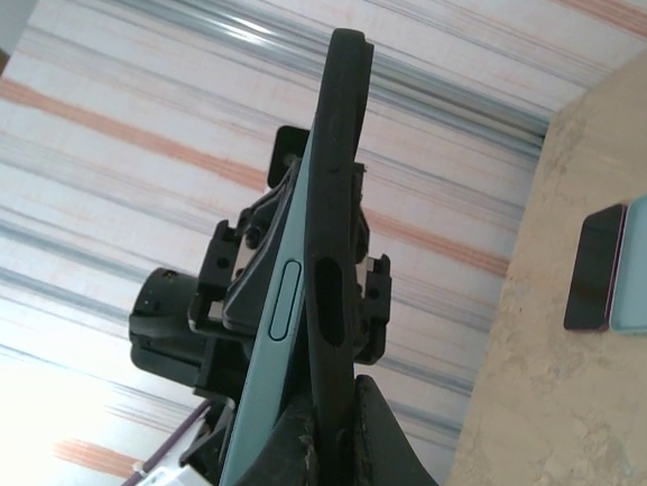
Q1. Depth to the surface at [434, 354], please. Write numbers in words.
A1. Seventy-seven centimetres

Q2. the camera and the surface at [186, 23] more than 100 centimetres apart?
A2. No

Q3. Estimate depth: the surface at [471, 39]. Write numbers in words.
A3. Sixty-six centimetres

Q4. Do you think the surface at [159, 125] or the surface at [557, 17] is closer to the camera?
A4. The surface at [557, 17]

